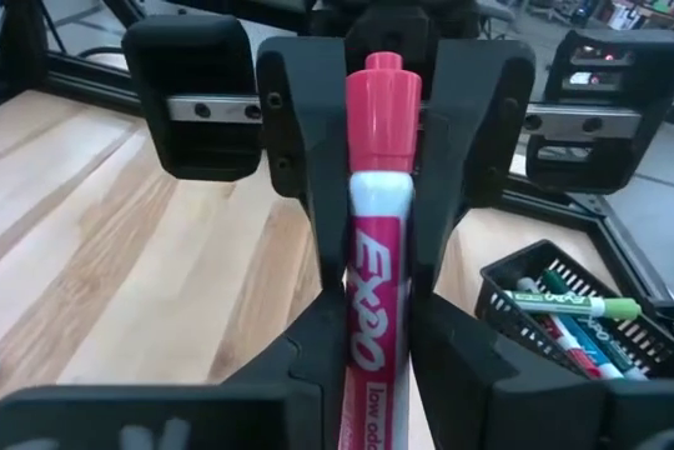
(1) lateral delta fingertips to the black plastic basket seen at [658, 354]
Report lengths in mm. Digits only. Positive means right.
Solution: 259
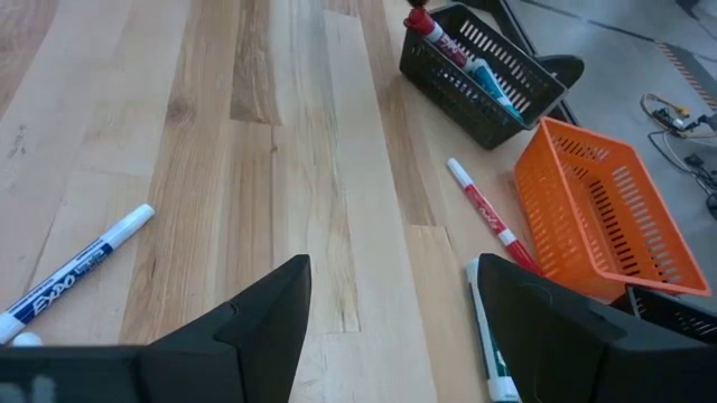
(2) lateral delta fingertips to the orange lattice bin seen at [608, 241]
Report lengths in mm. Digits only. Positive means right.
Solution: 224
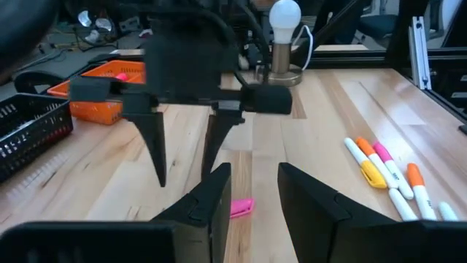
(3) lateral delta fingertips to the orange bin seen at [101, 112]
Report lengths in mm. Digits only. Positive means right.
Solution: -226
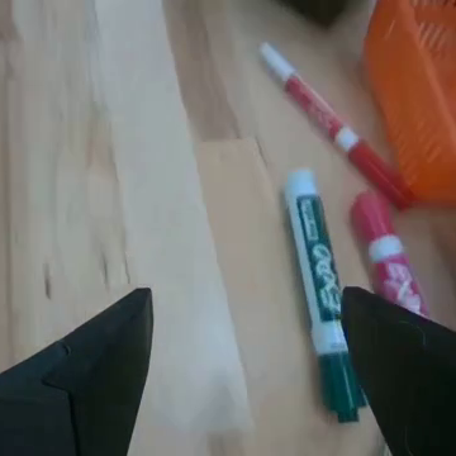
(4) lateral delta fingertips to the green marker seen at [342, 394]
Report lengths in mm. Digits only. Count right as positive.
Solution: 47
